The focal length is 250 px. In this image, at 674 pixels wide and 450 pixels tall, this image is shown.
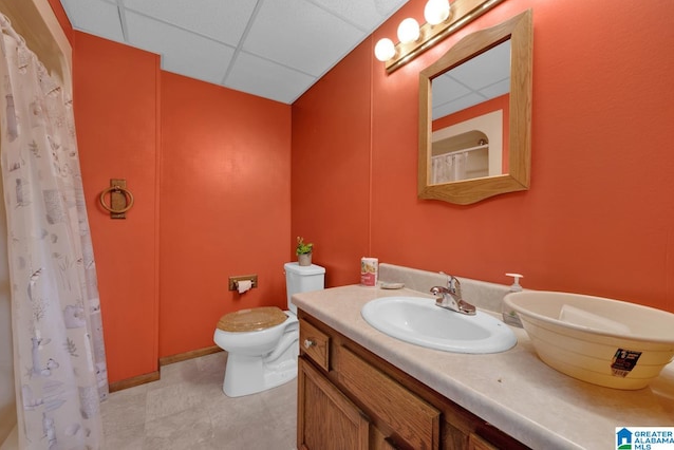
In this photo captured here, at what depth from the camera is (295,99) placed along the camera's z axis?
237 centimetres

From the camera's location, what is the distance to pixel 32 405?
92cm

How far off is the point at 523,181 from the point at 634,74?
1.16ft

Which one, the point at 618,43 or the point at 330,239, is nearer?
the point at 618,43

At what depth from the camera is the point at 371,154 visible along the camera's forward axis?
152cm

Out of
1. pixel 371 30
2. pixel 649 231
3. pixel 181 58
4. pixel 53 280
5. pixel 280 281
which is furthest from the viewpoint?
pixel 280 281

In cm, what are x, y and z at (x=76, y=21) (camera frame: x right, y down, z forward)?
(-152, -119, 146)

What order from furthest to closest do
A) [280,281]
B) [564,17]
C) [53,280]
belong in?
[280,281] → [53,280] → [564,17]

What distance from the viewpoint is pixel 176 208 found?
1.99 metres

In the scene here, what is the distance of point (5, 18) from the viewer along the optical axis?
945mm

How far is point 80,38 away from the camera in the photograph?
5.09 ft

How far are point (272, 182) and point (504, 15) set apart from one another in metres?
1.95

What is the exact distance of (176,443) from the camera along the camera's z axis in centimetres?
126

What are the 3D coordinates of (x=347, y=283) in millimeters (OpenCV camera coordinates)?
(67, 400, 1716)

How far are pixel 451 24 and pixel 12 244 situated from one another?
1952 mm

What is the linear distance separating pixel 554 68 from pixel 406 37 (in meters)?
0.68

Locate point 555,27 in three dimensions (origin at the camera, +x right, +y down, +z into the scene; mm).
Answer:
(706, -638, 813)

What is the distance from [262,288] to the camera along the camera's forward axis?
7.70 ft

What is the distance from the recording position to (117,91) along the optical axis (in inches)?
65.0

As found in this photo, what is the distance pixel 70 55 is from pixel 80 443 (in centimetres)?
204

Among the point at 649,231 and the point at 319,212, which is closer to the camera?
the point at 649,231

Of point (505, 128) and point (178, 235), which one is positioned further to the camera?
point (178, 235)

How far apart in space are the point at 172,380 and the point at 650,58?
2715 millimetres
